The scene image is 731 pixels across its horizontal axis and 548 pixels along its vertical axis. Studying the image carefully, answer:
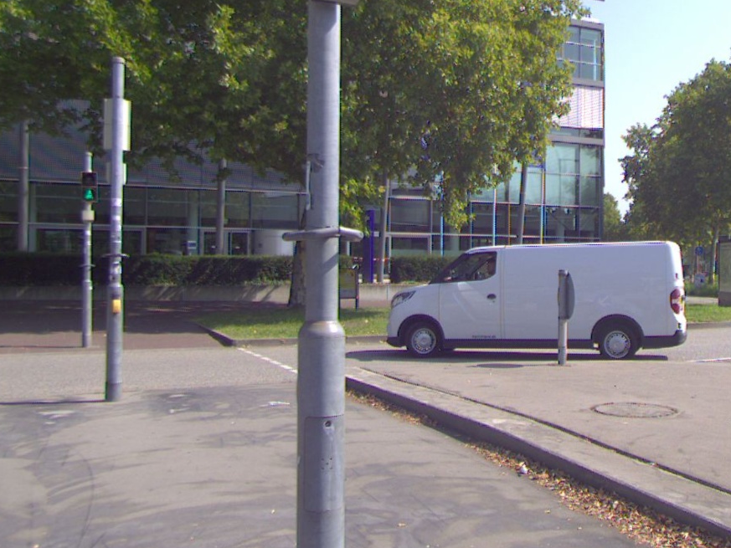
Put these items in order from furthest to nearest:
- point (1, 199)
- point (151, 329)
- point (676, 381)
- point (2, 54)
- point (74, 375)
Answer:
point (1, 199)
point (2, 54)
point (151, 329)
point (74, 375)
point (676, 381)

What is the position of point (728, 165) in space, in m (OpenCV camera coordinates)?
(22.38, -6.42, 48.25)

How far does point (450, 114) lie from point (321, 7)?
813 inches

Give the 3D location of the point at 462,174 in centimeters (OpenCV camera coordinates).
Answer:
(258, -251, 2139)

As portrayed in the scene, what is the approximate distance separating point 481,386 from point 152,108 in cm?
1297

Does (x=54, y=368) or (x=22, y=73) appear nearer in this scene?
(x=54, y=368)

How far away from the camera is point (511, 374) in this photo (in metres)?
9.19

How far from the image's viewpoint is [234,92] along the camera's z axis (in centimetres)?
1871

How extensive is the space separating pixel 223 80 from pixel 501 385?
11990mm

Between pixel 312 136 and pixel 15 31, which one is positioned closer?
pixel 312 136

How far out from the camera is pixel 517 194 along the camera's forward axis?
4325 centimetres

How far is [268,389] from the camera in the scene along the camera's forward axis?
9.37 meters

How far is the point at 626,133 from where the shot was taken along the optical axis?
221ft

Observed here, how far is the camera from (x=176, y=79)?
1970 centimetres

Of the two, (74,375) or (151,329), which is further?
(151,329)

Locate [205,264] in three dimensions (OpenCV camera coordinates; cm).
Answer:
(-574, -35, 3142)

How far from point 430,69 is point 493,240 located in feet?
22.6

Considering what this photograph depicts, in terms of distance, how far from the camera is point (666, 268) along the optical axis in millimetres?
12405

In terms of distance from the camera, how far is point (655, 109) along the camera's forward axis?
62.7 metres

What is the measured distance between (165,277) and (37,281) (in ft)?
13.5

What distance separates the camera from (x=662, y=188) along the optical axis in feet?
173

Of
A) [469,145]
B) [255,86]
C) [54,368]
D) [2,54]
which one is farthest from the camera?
[2,54]

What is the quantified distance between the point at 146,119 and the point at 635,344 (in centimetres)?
1189
